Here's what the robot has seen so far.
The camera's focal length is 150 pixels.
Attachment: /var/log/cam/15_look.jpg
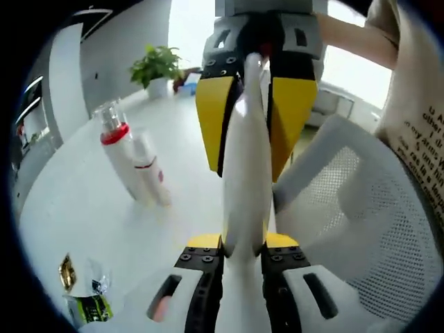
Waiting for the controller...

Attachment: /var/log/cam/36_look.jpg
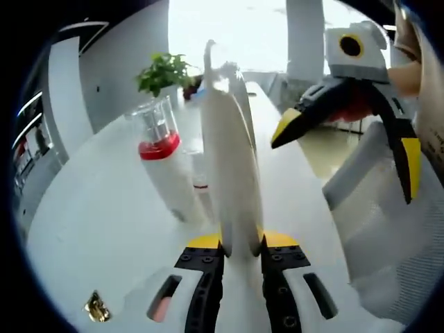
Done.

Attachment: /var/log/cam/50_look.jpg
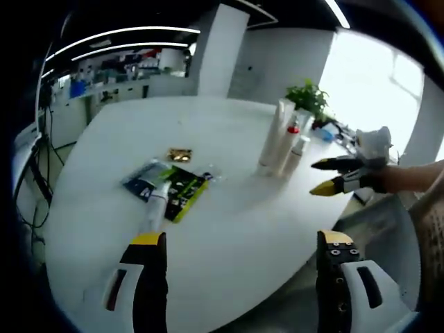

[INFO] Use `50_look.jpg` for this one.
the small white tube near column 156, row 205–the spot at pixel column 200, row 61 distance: 2815 mm
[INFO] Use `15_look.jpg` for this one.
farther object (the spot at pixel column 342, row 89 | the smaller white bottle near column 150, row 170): the spot at pixel column 342, row 89
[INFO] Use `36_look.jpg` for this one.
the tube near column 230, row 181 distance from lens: 66 mm
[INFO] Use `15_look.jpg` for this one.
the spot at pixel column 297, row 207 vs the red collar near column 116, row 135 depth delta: 93 mm
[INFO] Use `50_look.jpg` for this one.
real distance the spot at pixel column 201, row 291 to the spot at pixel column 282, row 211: 209 mm
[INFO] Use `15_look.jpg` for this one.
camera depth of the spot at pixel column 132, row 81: 603 mm
